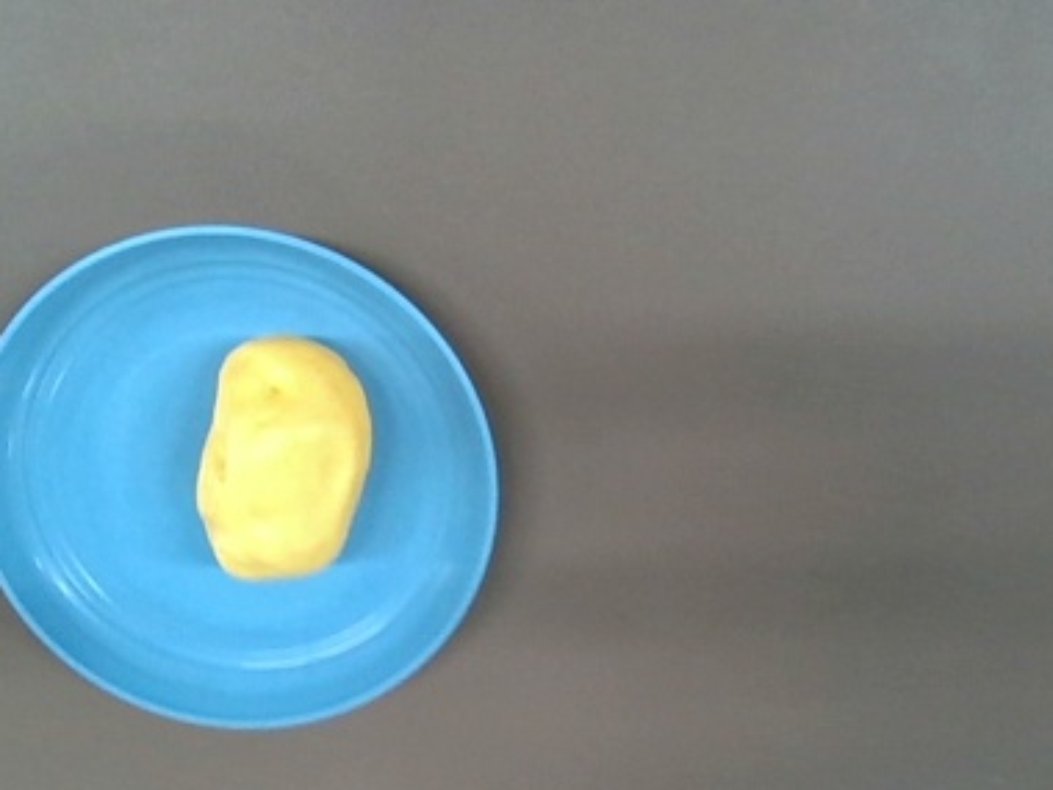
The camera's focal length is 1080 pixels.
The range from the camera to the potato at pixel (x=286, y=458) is 37.0 cm.
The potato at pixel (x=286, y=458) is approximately 5.7 cm in width.
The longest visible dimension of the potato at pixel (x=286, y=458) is 8.6 cm.
